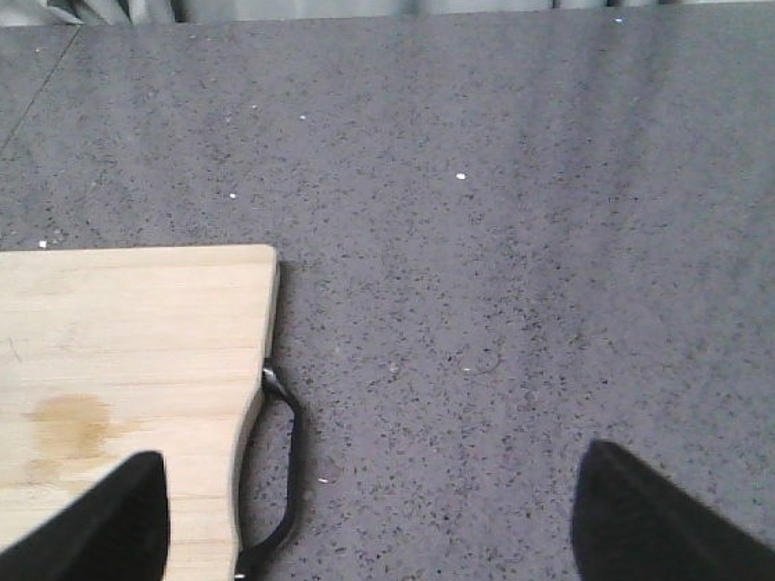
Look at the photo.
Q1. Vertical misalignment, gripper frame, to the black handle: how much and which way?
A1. Down by 0.117 m

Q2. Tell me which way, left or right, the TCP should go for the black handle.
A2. Left

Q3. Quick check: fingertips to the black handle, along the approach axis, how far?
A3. About 0.124 m

